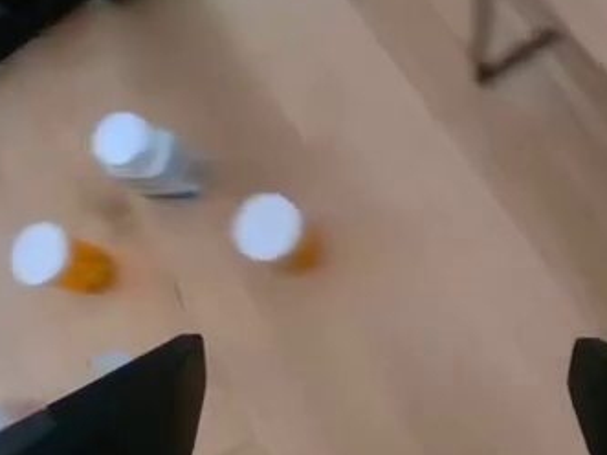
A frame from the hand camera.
The lateral correction needed for the white cap at 268,221 is to the left.
From the end effector fingertips to the white bottle at 138,149 it is 0.342 m.
The approach-axis offset between the TCP and the white cap at 268,221 is 0.282 m.
